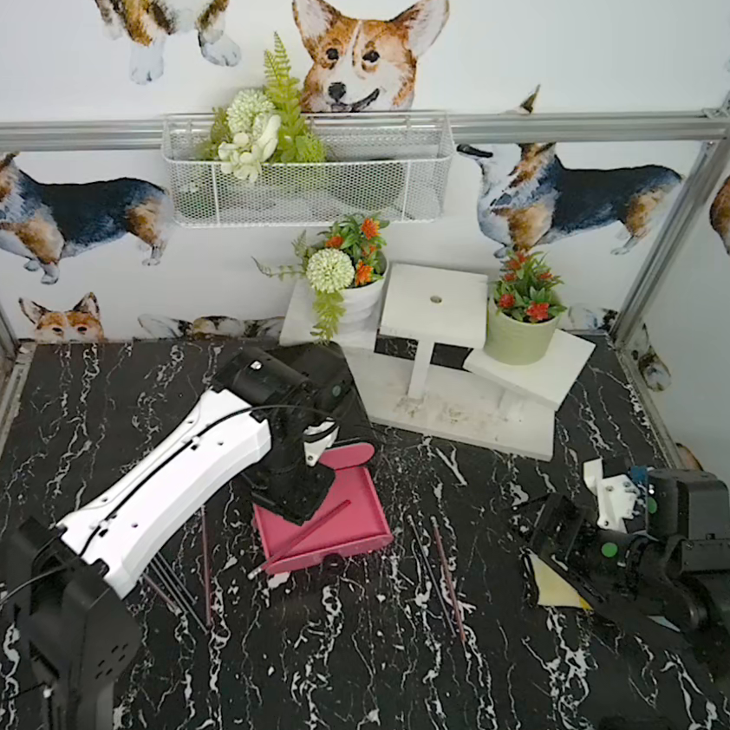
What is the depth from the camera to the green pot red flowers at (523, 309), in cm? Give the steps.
Real size ~ 9.6 cm
Edge pixels: (489, 299), (557, 319)
Size in pixels = sqrt((557 - 489)**2 + (319 - 299)**2) = 71 px
Focal length ~ 650 px
Depth = focal length * real size / size in pixels = 650 * 9.6 / 71 = 87.9 cm
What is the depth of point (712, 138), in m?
0.964
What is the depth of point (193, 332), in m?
1.262
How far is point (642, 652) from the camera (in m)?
0.868
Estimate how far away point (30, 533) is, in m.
0.477
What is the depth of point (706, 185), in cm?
102.2
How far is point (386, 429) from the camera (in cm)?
110.4
